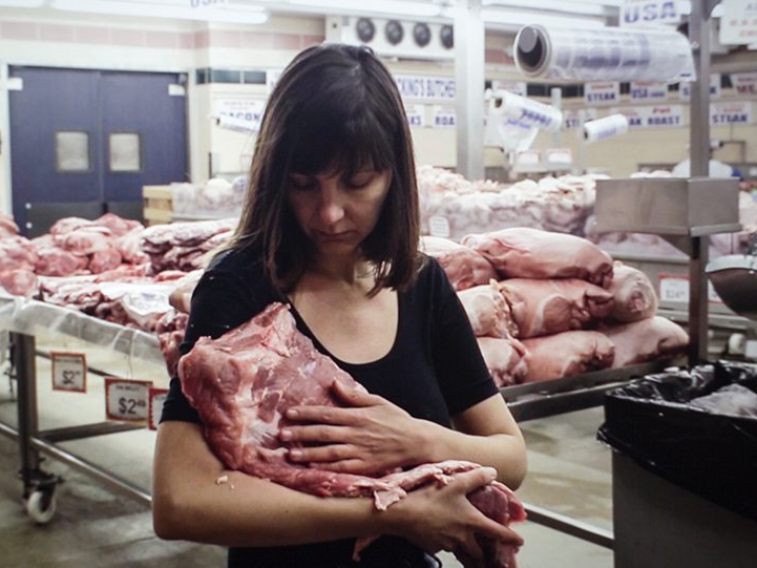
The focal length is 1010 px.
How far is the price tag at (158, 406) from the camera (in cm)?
334.6
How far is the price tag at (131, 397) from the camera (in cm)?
361.1
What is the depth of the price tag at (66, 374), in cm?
408.6
